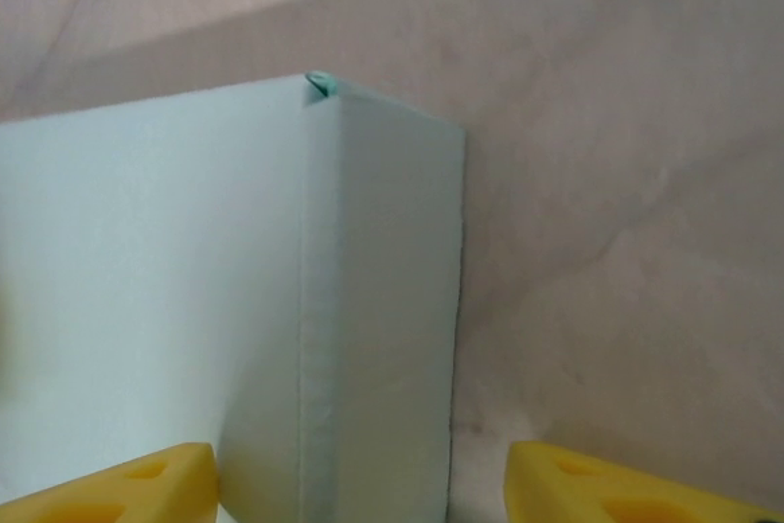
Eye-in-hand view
the paper box at pixel <222, 268> horizontal side vs hand: left
the paper box at pixel <222, 268> depth from viewpoint: 94 millimeters
